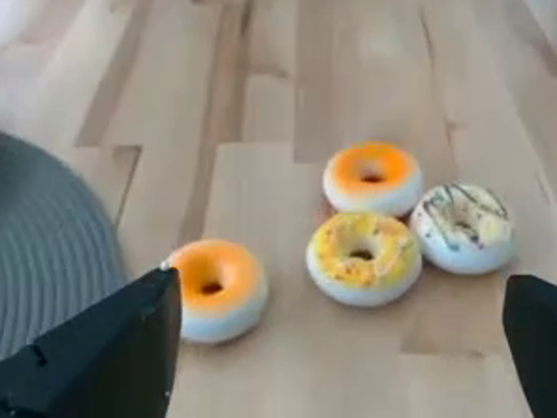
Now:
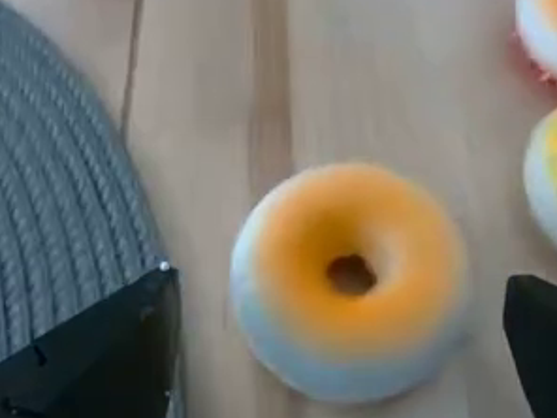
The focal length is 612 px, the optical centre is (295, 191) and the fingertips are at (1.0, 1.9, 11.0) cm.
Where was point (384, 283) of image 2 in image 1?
[223, 290]
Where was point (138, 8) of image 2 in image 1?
[133, 170]
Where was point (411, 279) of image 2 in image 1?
[233, 286]
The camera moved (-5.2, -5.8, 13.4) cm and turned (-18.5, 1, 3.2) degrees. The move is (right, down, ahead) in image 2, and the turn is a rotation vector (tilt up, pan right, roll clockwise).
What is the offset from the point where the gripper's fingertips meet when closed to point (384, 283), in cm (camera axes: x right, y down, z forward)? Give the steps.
Same point in image 1: (223, 290)
Lens distortion: small
Corrected for the turn = (223, 290) rotated by (18.5, -1, -3.2) degrees = (212, 95)
Shift in y = 95 - 283 = -188 px
Pixels from centre = 95 - 191 = -96 px
Depth = (focal length * move down - pixels from centre * move ahead) / shift = (612 * (-5.8) - (-96) * 13.4) / (-188) = (-3549.6 - (-1286.4)) / (-188) = -2263.2 / (-188) = 12.0 cm
Right of the camera = (x - centre x) * depth / focal length = (384 - 295) * 12.0 / 612 = 1.7 cm
Down from the camera = (y - centre y) * depth / focal length = (283 - 191) * 12.0 / 612 = 1.8 cm
Offset = (right, down, depth) - fingertips = (1.7, 1.8, 12.0) - (1.0, 1.9, 11.0) = (0.7, -0.1, 1.0) cm
Would closing now pinch that exact spot? maybe
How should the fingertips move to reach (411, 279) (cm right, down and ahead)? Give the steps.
Same point in image 1: (233, 286)
Lens distortion: small
Corrected for the turn = (233, 286) rotated by (18.5, -1, -3.2) degrees = (222, 90)
Shift in x = 222 - 411 = -189 px
Pixels from centre = 222 - 295 = -73 px
Depth = (focal length * move right - pixels from centre * move ahead) / shift = (612 * (-5.2) - (-73) * 13.4) / (-189) = (-3182.4 - (-978.2)) / (-189) = -2204.2 / (-189) = 11.7 cm
Right of the camera = (x - centre x) * depth / focal length = (411 - 295) * 11.7 / 612 = 2.2 cm
Down from the camera = (y - centre y) * depth / focal length = (279 - 191) * 11.7 / 612 = 1.7 cm
Offset = (right, down, depth) - fingertips = (2.2, 1.7, 11.7) - (1.0, 1.9, 11.0) = (1.2, -0.2, 0.7) cm
Would closing now pinch that exact spot? maybe
